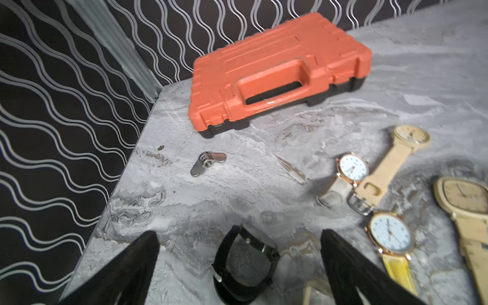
the black watch located at column 244, row 266 depth estimate: 0.174 m
fingertip line-up move for the black watch located at column 244, row 266: 0.004 m to the right and 0.095 m down
